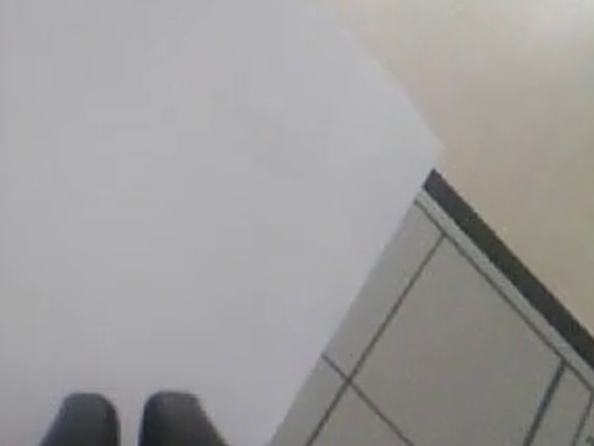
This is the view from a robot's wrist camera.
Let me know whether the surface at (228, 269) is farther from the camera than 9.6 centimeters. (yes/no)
yes
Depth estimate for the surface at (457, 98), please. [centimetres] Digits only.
27.4
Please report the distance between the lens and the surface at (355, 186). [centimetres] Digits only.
18.9
